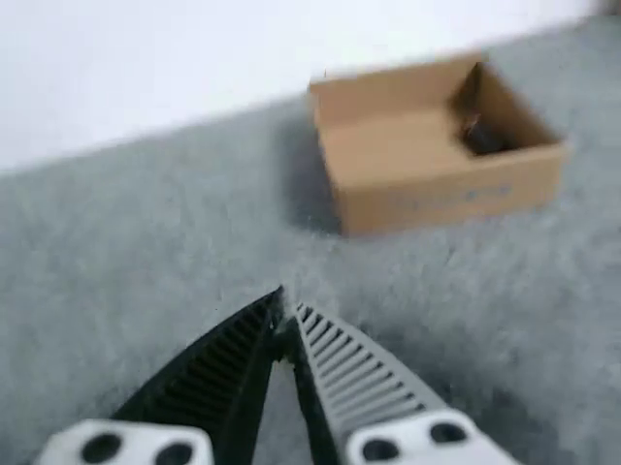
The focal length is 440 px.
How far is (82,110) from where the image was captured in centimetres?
41.0

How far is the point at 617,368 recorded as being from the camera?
22.3 centimetres

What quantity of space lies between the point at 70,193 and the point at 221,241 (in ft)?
0.549

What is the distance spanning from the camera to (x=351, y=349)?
0.333 feet

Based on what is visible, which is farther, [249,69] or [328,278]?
[249,69]

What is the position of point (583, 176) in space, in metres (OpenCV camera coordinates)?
(0.202, -0.041, 0.326)

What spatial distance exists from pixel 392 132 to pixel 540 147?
0.423 ft

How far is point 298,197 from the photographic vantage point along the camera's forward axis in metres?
0.350

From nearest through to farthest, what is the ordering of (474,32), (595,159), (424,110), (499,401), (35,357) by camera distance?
1. (499,401)
2. (35,357)
3. (595,159)
4. (424,110)
5. (474,32)

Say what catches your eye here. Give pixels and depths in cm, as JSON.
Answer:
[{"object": "box", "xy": [437, 185], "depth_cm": 28.6}]

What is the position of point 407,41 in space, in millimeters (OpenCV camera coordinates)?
(102, -202, 466)

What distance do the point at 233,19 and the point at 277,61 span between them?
5.8 centimetres

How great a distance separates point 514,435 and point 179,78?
1.277 feet

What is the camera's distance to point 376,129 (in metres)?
0.402

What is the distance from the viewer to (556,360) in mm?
231

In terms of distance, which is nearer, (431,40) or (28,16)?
(28,16)

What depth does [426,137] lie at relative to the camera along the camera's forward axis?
1.256 feet

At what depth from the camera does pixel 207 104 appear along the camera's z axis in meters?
0.443
